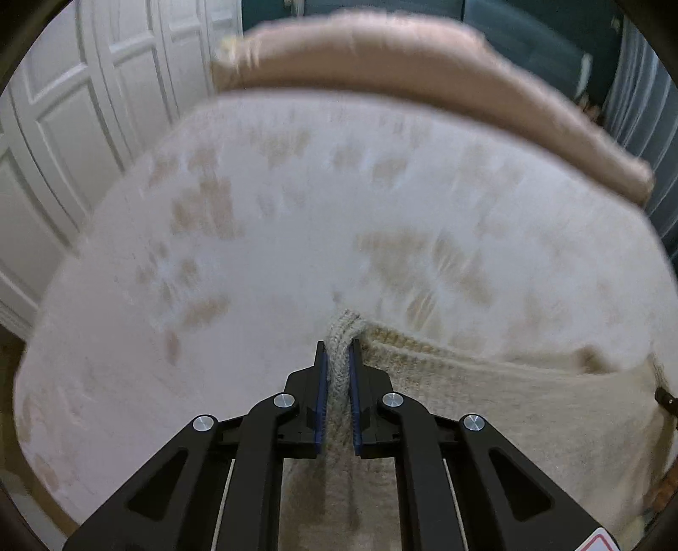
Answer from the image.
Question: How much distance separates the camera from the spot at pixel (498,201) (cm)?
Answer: about 32.0 centimetres

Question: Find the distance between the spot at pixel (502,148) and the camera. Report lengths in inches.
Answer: about 17.1 inches

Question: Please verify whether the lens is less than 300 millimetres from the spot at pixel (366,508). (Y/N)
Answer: Y

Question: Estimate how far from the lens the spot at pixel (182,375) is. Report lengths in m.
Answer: about 0.172 metres

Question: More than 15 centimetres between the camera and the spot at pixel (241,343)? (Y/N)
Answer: Y

